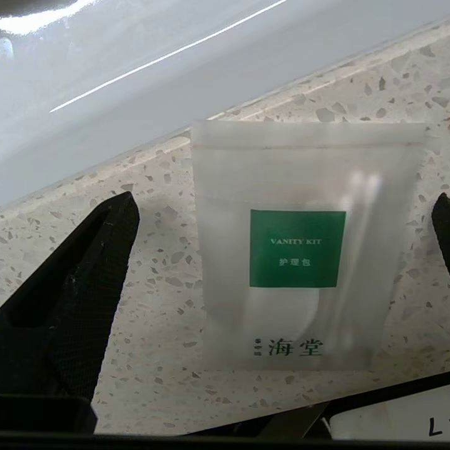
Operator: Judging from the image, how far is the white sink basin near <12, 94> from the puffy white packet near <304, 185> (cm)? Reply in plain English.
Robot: Between the white sink basin near <12, 94> and the puffy white packet near <304, 185>, the distance is 21.4 centimetres.
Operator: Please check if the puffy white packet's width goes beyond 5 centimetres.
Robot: Yes.
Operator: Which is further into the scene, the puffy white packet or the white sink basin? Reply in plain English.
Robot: Of the puffy white packet and the white sink basin, the one with the larger depth is the white sink basin.
